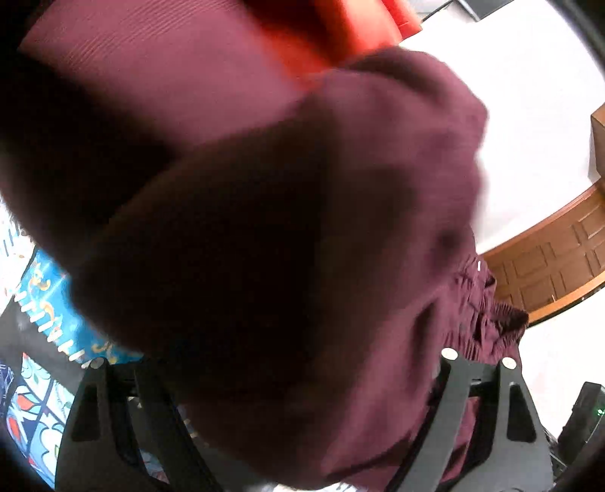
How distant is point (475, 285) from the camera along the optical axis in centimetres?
23.5

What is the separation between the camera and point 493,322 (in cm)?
22.5

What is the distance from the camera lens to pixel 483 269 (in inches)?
10.37

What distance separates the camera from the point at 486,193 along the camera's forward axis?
52.97 inches

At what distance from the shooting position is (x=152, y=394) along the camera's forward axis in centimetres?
5.2

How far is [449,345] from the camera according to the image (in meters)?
0.165

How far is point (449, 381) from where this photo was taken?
0.183 feet
